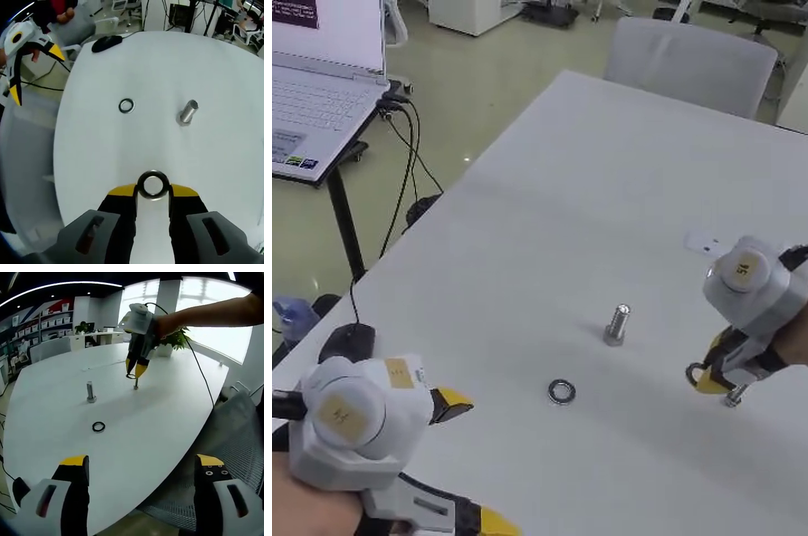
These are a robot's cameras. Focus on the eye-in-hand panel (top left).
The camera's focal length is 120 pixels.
Prompt: how far is the washer @ (x=153, y=184) from the spot at (x=231, y=91) in real life
Give it in inches.
Response: 12.0 inches

Prompt: Find the depth of the washer @ (x=153, y=184). Give it in inches.
Response: 7.7 inches

Prompt: Let me know the depth of the spot at (x=73, y=203). Give it in inches.
Response: 8.2 inches

Prompt: Taking depth into account, what's the distance between the spot at (x=99, y=173) and the spot at (x=124, y=98)? Give it in inches.
Response: 6.4 inches

Prompt: Distance of the spot at (x=231, y=91) from the lens? Give it in inches.
Response: 8.4 inches

Prompt: How far off is the spot at (x=99, y=173) from whoever took this picture? Give it in inches.
Response: 8.5 inches

Prompt: Can you measure the spot at (x=127, y=156) to the spot at (x=73, y=183)? Give it in inches.
Response: 5.6 inches

